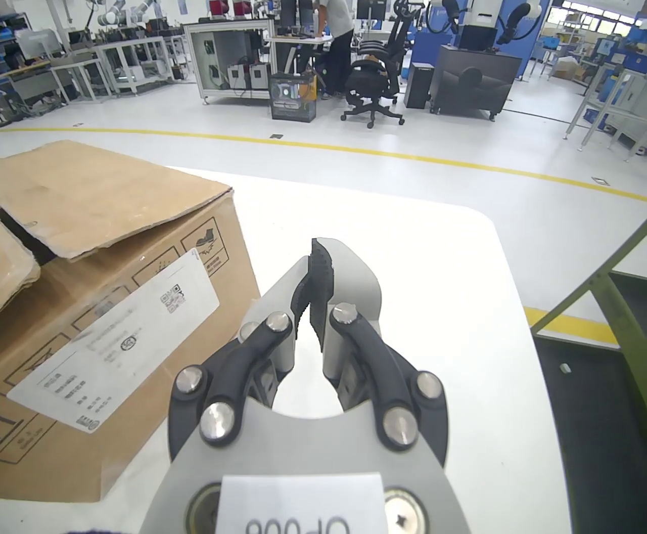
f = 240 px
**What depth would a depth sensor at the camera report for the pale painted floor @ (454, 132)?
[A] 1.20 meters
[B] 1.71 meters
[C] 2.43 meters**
[C]

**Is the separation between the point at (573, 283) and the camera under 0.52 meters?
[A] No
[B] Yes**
[A]

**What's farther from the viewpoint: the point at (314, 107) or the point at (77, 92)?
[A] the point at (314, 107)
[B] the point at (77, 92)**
[B]

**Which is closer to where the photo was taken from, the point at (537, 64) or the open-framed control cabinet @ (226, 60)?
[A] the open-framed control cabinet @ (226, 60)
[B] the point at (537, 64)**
[A]

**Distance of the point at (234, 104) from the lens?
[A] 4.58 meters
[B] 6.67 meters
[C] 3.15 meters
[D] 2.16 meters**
[C]

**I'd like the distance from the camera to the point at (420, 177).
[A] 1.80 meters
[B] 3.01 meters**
[A]

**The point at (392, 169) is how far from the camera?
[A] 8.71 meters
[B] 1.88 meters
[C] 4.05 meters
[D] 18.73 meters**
[B]

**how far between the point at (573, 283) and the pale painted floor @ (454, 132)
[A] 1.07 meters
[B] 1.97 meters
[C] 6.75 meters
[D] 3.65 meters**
[B]

